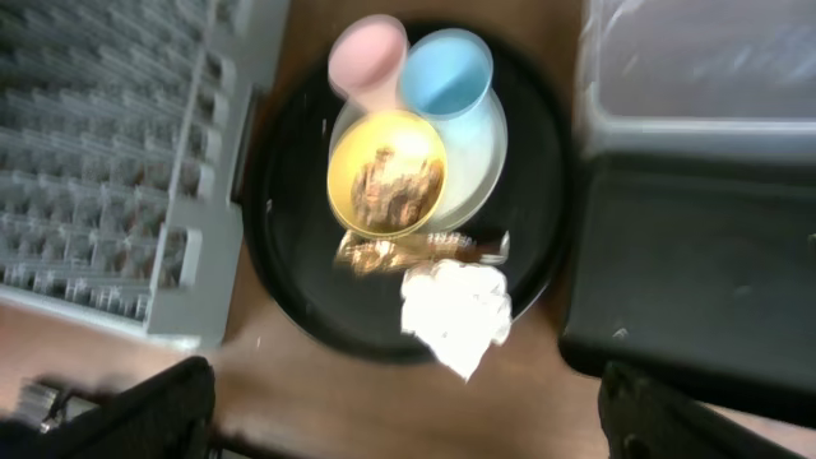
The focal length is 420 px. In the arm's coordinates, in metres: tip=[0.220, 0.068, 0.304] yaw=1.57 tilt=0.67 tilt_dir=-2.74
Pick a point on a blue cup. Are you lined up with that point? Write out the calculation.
Blue cup: at (446, 77)
Where the gripper would land, going straight down: (500, 327)
Error right in the picture ≈ -0.037 m
Error up in the picture ≈ 0.215 m
Picture right, in the arm's axes = (cos(yaw), sin(yaw)) = (cos(1.57), sin(1.57)) = (0.001, 1.000)
Picture up, in the arm's axes = (-sin(yaw), cos(yaw)) = (-1.000, 0.001)
Move = error right * picture right + error up * picture up = -0.037 * (0.001, 1.000) + 0.215 * (-1.000, 0.001) = (-0.215, -0.037) m
Target = tip + move = (0.220, 0.068) + (-0.215, -0.037) = (0.005, 0.031) m
Length of the move = sqrt((-0.215)^2 + (-0.037)^2) = 0.218 m
Lined up (within 0.02 m)? 0.218 >= 0.02, so no
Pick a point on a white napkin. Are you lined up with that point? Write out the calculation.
White napkin: at (454, 292)
Where the gripper would land, going straight down: (500, 327)
Error right in the picture ≈ -0.035 m
Error up in the picture ≈ 0.027 m
Picture right, in the arm's axes = (cos(yaw), sin(yaw)) = (cos(1.57), sin(1.57)) = (0.001, 1.000)
Picture up, in the arm's axes = (-sin(yaw), cos(yaw)) = (-1.000, 0.001)
Move = error right * picture right + error up * picture up = -0.035 * (0.001, 1.000) + 0.027 * (-1.000, 0.001) = (-0.027, -0.035) m
Target = tip + move = (0.220, 0.068) + (-0.027, -0.035) = (0.193, 0.033) m
Length of the move = sqrt((-0.027)^2 + (-0.035)^2) = 0.044 m
Lined up (within 0.02 m)? 0.044 >= 0.02, so no
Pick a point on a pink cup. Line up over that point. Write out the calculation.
Pink cup: at (366, 58)
Where the gripper would land, going straight down: (500, 327)
Error right in the picture ≈ -0.109 m
Error up in the picture ≈ 0.240 m
Picture right, in the arm's axes = (cos(yaw), sin(yaw)) = (cos(1.57), sin(1.57)) = (0.001, 1.000)
Picture up, in the arm's axes = (-sin(yaw), cos(yaw)) = (-1.000, 0.001)
Move = error right * picture right + error up * picture up = -0.109 * (0.001, 1.000) + 0.240 * (-1.000, 0.001) = (-0.240, -0.109) m
Target = tip + move = (0.220, 0.068) + (-0.240, -0.109) = (-0.020, -0.041) m
Length of the move = sqrt((-0.240)^2 + (-0.109)^2) = 0.264 m
Already lined up (within 0.02 m)? 0.264 >= 0.02, so no
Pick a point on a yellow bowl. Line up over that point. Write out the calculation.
Yellow bowl: at (395, 129)
Where the gripper would land, going straight down: (500, 327)
Error right in the picture ≈ -0.095 m
Error up in the picture ≈ 0.186 m
Picture right, in the arm's axes = (cos(yaw), sin(yaw)) = (cos(1.57), sin(1.57)) = (0.001, 1.000)
Picture up, in the arm's axes = (-sin(yaw), cos(yaw)) = (-1.000, 0.001)
Move = error right * picture right + error up * picture up = -0.095 * (0.001, 1.000) + 0.186 * (-1.000, 0.001) = (-0.186, -0.095) m
Target = tip + move = (0.220, 0.068) + (-0.186, -0.095) = (0.034, -0.027) m
Length of the move = sqrt((-0.186)^2 + (-0.095)^2) = 0.209 m
Already lined up (within 0.02 m)? 0.209 >= 0.02, so no
